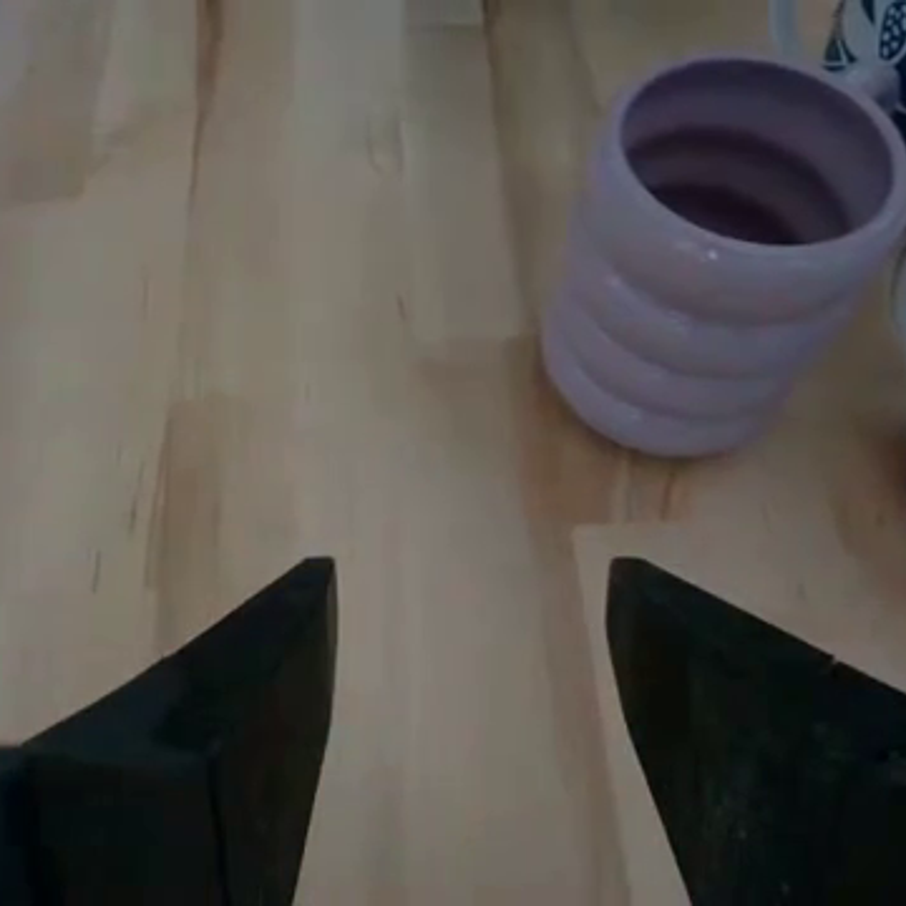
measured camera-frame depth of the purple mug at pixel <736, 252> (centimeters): 20.2
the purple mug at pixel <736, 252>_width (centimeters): 7.9
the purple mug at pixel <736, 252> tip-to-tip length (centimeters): 12.3
